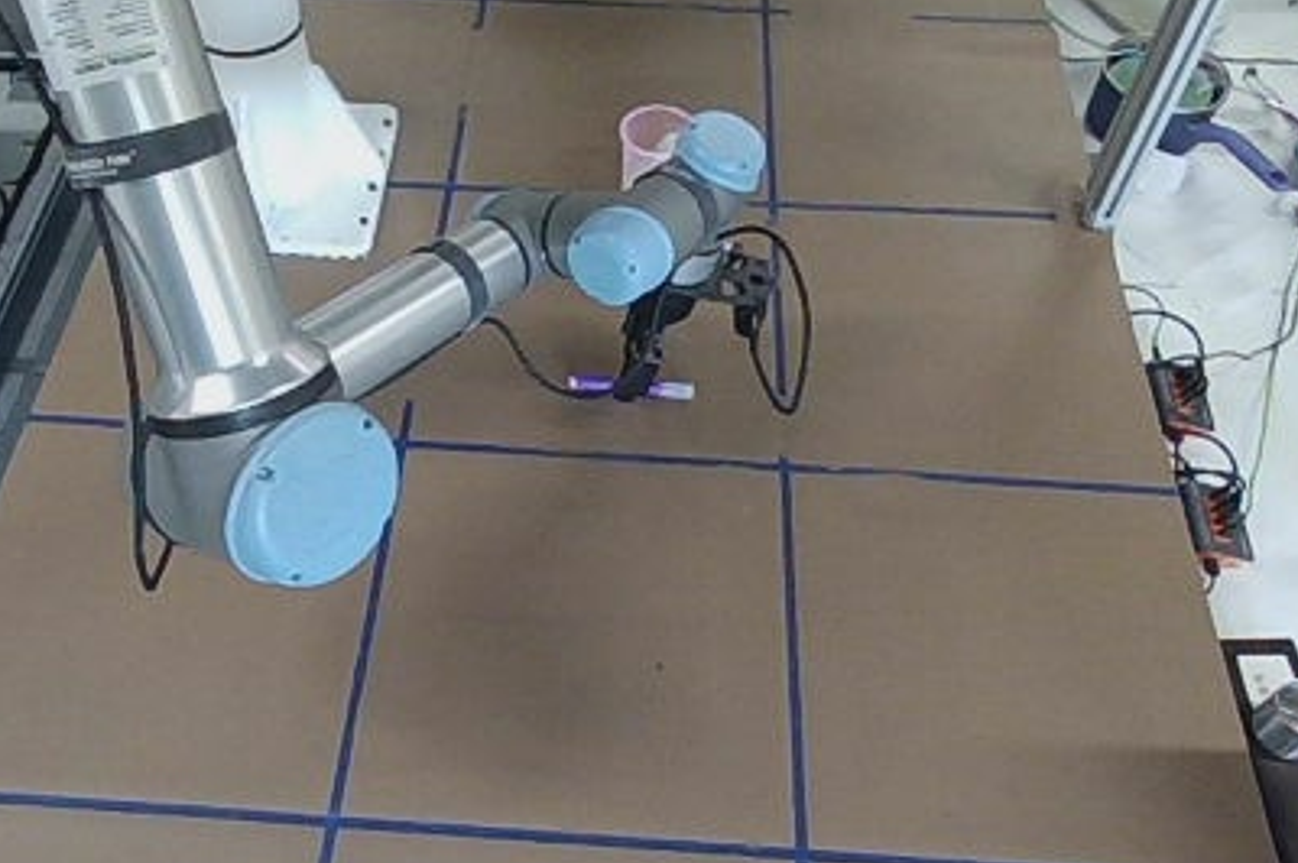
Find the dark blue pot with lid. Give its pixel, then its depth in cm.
(1192, 124), 163.1 cm
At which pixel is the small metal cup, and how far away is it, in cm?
(1296, 721), 108.8 cm
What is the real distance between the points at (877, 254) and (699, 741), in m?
0.663
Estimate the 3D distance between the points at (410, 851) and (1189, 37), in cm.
109.6
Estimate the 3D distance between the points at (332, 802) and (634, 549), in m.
0.372
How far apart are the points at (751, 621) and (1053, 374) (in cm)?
46.9
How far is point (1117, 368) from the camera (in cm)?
131.3
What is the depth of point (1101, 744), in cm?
106.1
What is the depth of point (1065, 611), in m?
1.142
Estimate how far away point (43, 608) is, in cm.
114.1
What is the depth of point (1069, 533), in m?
1.193
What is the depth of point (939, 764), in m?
1.055
